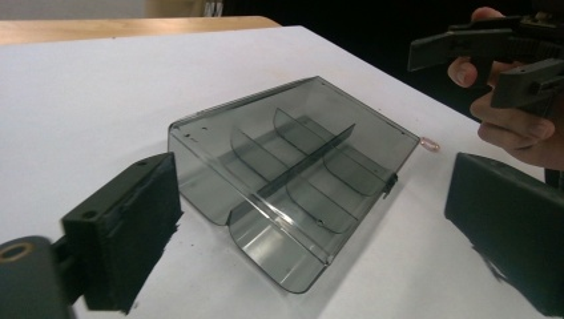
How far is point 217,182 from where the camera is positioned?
168mm

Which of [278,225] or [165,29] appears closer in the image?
[278,225]

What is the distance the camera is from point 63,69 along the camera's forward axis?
0.870 ft

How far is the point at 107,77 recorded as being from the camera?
0.276 metres

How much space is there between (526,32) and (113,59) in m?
0.379

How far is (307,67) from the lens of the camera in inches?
17.91

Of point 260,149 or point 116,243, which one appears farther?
point 260,149

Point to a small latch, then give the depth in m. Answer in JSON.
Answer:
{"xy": [390, 182], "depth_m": 0.207}

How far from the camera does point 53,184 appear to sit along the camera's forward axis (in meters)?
0.177

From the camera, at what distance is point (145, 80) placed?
0.292 m

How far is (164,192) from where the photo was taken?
3.07 inches

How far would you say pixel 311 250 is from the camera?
143mm

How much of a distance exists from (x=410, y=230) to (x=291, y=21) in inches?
45.58

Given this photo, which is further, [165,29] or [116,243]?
[165,29]

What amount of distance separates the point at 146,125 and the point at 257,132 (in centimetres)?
9.5

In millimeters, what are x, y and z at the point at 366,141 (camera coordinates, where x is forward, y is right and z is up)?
(297, 87, 19)

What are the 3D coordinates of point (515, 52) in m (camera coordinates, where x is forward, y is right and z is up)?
(0.222, 0.181, 0.083)

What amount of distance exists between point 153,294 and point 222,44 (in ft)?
1.195
